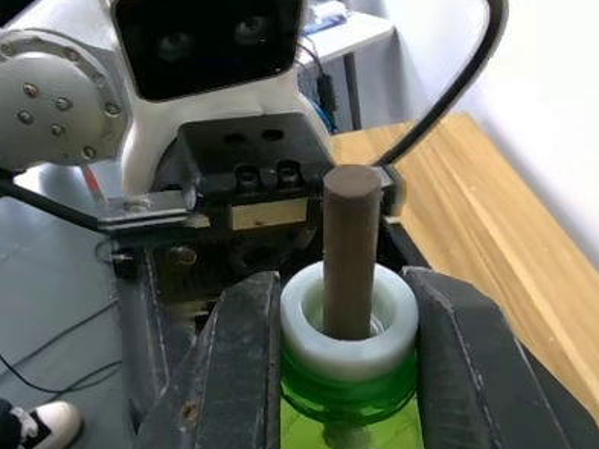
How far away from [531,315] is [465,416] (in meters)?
0.37

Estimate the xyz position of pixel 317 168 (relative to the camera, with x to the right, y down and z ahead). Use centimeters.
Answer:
(0.4, -1.3, 13.9)

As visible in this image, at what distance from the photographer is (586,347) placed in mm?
381

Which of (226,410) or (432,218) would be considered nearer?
(226,410)

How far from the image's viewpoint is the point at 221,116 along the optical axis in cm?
15.0

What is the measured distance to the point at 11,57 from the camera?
0.21 m

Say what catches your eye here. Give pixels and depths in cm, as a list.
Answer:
- brown wick (352, 245): 8.0 cm

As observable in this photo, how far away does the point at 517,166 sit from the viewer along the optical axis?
611 millimetres

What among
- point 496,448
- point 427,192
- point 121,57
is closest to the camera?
point 496,448

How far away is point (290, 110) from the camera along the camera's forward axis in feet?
0.52

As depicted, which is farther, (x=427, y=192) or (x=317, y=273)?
(x=427, y=192)

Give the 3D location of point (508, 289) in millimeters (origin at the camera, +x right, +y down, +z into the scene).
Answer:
(152, 49, 436)

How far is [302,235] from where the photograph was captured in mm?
150

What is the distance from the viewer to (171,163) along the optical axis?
152mm

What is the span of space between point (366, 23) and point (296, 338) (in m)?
1.01

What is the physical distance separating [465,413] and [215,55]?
93 mm

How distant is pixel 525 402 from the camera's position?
0.215 feet

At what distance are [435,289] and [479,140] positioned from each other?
560 millimetres
